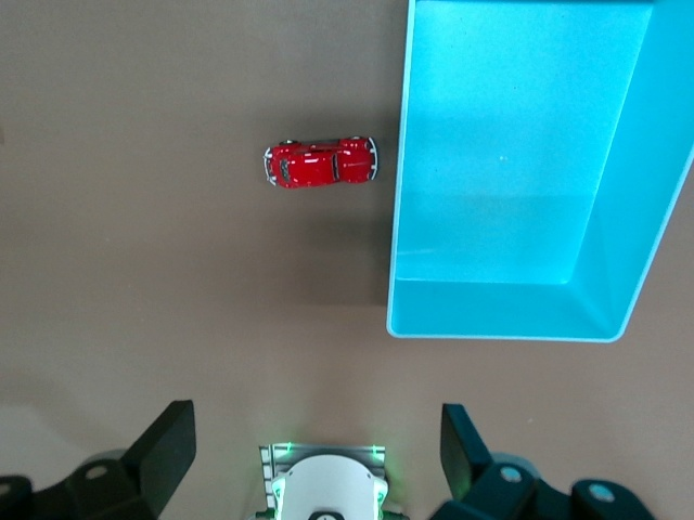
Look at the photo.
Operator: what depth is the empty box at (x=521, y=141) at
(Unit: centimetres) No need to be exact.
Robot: 44 centimetres
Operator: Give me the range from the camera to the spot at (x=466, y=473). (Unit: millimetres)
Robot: 116 millimetres
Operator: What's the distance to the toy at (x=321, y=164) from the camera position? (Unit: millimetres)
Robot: 415 millimetres
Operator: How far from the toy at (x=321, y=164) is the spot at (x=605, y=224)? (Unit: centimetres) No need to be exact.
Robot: 31 centimetres
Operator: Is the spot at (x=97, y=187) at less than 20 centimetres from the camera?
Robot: No
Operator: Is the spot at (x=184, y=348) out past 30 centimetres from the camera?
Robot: Yes
